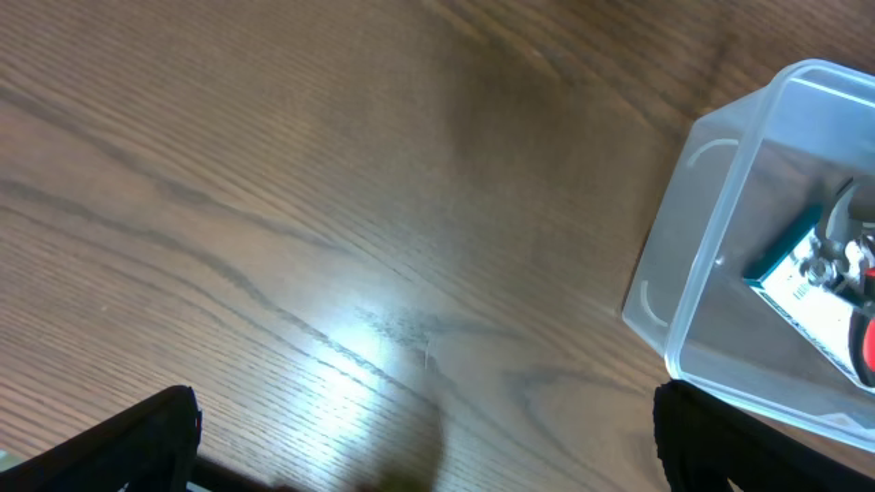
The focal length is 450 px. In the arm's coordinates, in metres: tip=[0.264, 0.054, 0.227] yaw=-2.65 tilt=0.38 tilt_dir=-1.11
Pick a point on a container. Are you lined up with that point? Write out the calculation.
Container: pixel (775, 149)
Where the gripper would land: (436, 268)
Offset right in the picture ≈ 0.248 m
Offset up in the picture ≈ 0.091 m
Picture right, in the arm's axes = (cos(yaw), sin(yaw)) = (cos(-2.65), sin(-2.65)) = (-0.882, -0.472)
Picture up, in the arm's axes = (-sin(yaw), cos(yaw)) = (0.472, -0.882)
Move = offset right × picture right + offset up × picture up = 0.248 × (-0.882, -0.472) + 0.091 × (0.472, -0.882) = (-0.176, -0.197) m
Target = tip + move = (0.264, 0.054) + (-0.176, -0.197) = (0.088, -0.143) m
Length of the move = √((-0.176)² + (-0.197)²) = 0.264 m
Lined up (within 0.02 m)? 0.264 ≥ 0.02, so no
